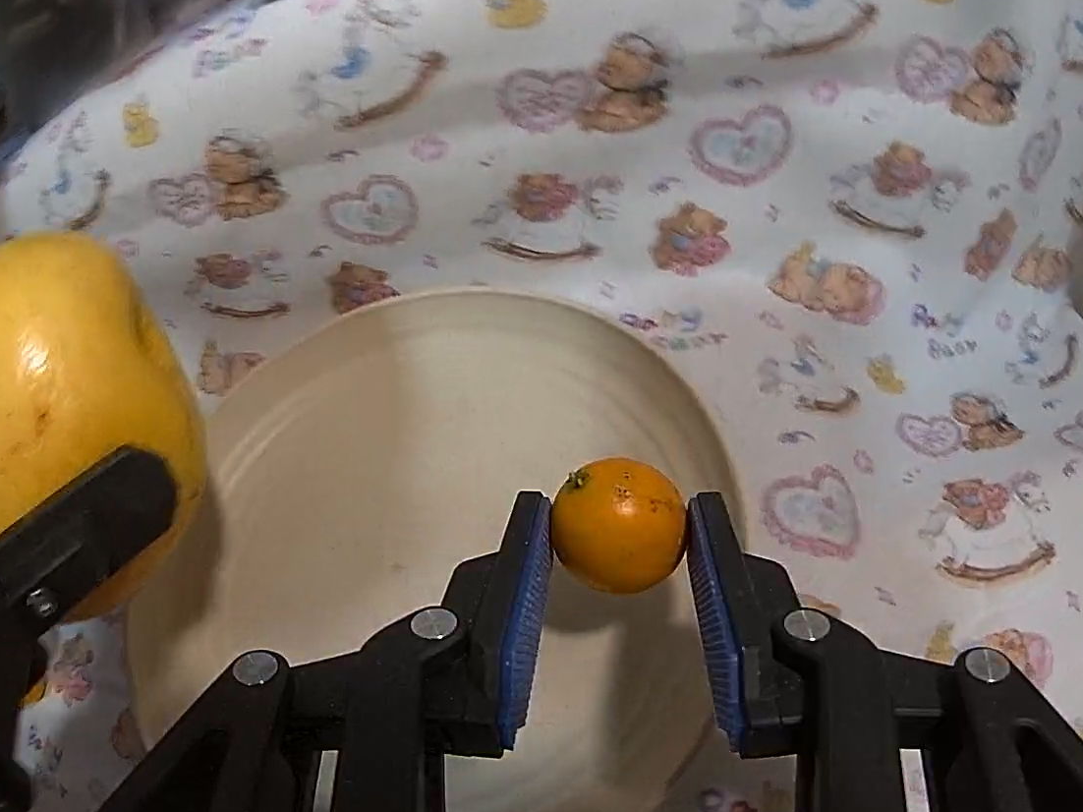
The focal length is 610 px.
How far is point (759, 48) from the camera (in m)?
0.164
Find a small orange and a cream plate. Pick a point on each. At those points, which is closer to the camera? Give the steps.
Small orange: pixel (616, 526), depth: about 11.0 cm
Cream plate: pixel (370, 460), depth: about 18.7 cm
Compare the depths: 11.0 < 18.7
Closer to the camera: small orange
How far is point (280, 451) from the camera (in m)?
0.188
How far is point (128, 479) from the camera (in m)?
0.081
